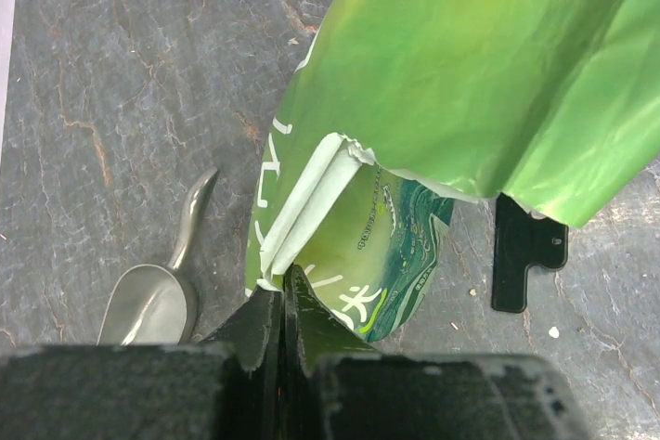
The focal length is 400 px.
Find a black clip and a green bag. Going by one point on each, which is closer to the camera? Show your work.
Black clip: at (531, 240), depth ~ 28.4 cm
Green bag: at (468, 99), depth ~ 10.0 cm
Comparison: 10.0 < 28.4
Closer to the camera: green bag
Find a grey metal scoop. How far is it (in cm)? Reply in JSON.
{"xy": [151, 308], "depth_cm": 37.4}
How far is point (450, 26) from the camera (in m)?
0.11
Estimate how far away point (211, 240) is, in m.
0.37
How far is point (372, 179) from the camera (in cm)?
15.8
